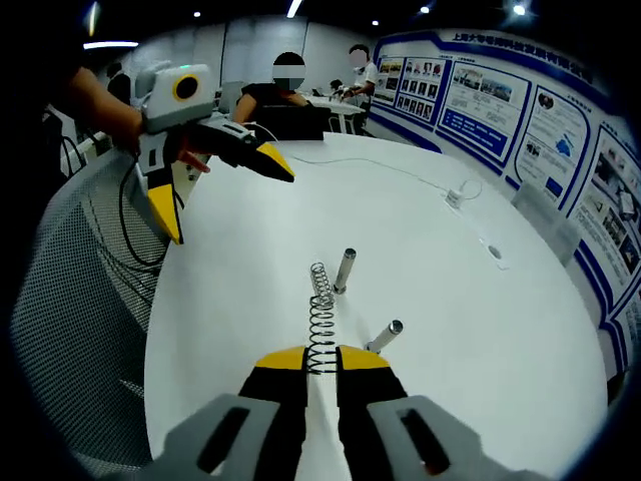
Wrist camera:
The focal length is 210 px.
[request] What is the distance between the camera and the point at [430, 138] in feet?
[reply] About 7.9 ft
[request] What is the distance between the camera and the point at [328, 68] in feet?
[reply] About 10.6 ft
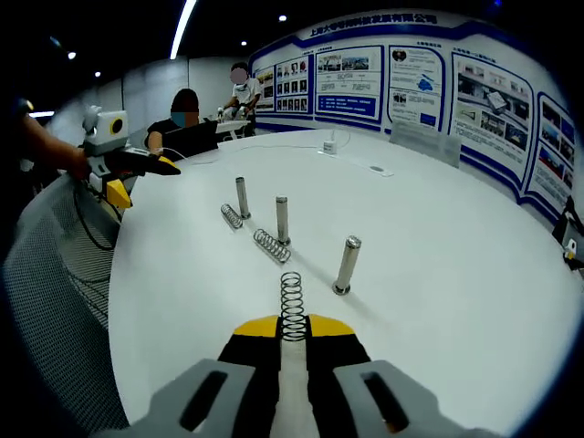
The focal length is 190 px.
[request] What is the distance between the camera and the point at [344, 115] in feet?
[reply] About 7.5 ft
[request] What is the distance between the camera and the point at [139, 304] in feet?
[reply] About 0.4 ft
